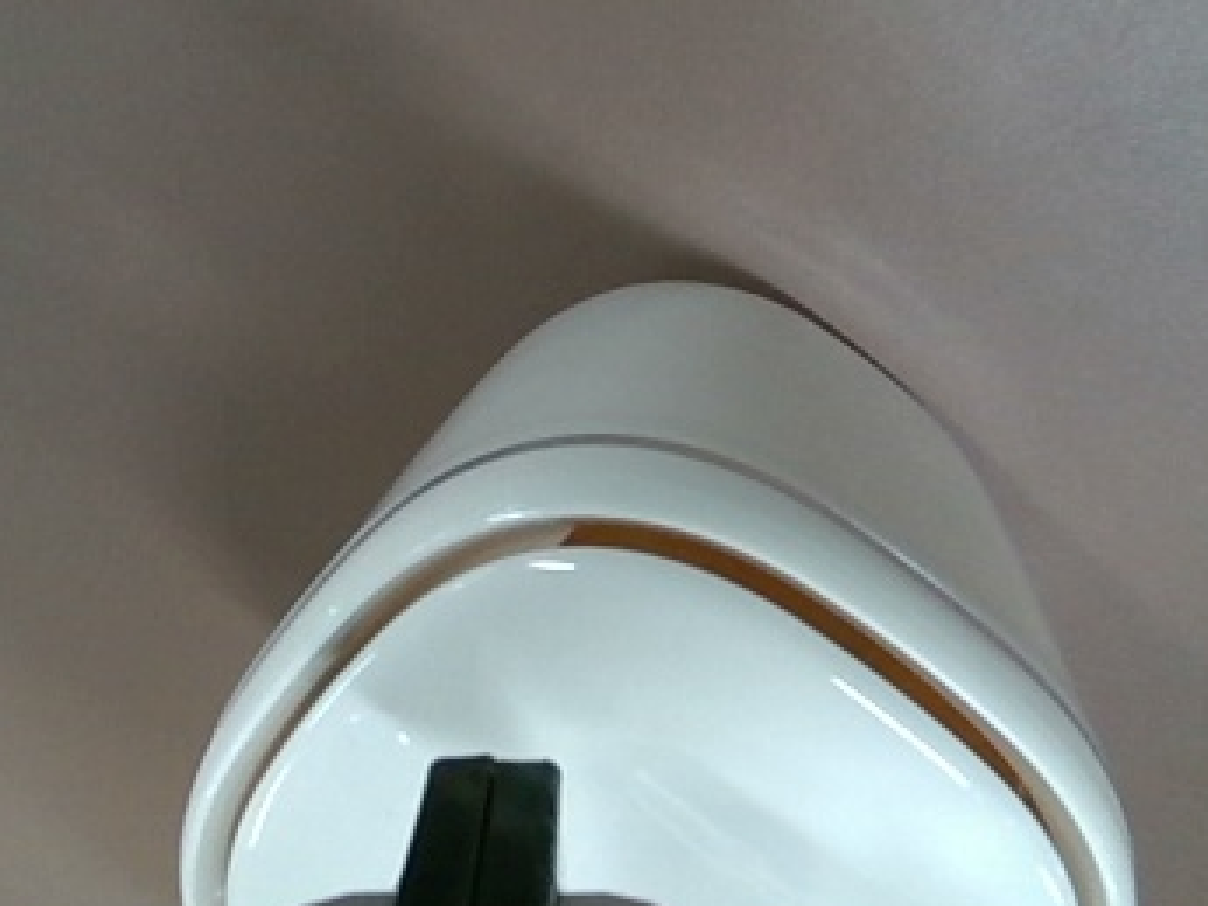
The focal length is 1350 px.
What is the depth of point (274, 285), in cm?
31.8
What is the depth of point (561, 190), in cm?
30.1
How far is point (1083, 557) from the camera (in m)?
0.306
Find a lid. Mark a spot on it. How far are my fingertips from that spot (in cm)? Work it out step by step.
Where the fingertips would meet: at (505, 801), depth ≈ 15.5 cm
Lid: at (667, 771), depth ≈ 18.4 cm
Forward = object depth - fingertip depth = 18.4 - 15.5 = 2.9 cm
Right of the fingertips ≈ 2.0 cm
Down from the fingertips ≈ 0.6 cm
Total distance = √(forward² + right² + down²) = √(2.9² + 2.0² + 0.6²) = 3.6 cm
